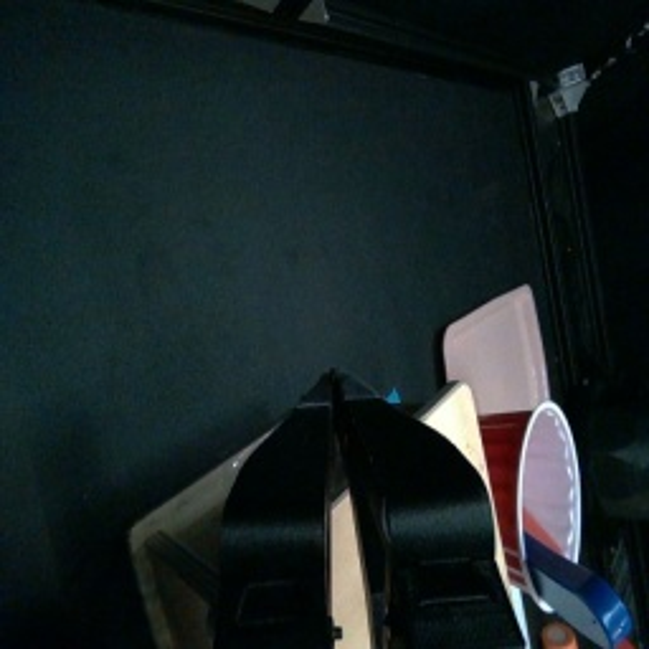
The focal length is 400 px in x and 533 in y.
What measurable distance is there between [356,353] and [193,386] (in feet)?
0.366

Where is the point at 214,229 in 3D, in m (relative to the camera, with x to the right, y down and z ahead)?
(-0.059, -0.038, 0.211)

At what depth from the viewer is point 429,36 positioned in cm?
33.3

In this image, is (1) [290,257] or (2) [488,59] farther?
(2) [488,59]

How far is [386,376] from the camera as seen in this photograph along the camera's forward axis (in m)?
0.284

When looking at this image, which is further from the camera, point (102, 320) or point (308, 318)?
point (308, 318)

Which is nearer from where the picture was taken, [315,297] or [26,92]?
[26,92]

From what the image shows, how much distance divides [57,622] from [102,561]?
0.068ft

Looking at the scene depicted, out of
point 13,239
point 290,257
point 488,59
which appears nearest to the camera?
point 13,239

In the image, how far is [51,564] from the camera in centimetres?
15.5

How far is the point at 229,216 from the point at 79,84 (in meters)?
0.080

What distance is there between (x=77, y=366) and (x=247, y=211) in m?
0.104

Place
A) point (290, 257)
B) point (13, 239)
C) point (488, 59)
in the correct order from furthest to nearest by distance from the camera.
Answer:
point (488, 59), point (290, 257), point (13, 239)

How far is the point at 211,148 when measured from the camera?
214mm

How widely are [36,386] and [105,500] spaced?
1.77 inches

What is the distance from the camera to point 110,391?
6.82 inches

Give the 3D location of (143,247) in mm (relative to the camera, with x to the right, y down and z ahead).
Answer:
(-86, -28, 187)

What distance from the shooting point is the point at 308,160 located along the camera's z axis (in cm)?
25.5

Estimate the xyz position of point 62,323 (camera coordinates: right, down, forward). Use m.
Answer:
(-0.110, -0.001, 0.164)

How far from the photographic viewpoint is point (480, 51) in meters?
0.379

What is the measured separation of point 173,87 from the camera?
0.203 m

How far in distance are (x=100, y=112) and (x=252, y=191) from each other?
0.079m

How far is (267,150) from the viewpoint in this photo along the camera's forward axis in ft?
0.775
